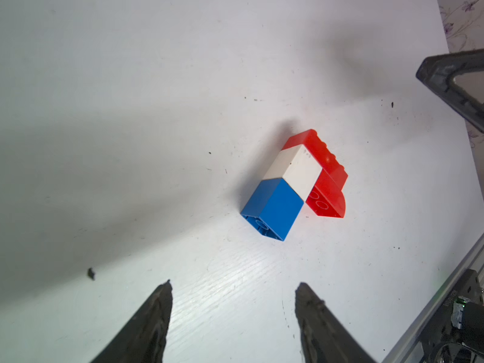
### Guess how far the blue brick is from the lens. A rough figure will do.
approximately 17 centimetres

### Is the blue brick sitting left or right of the fingertips?
right

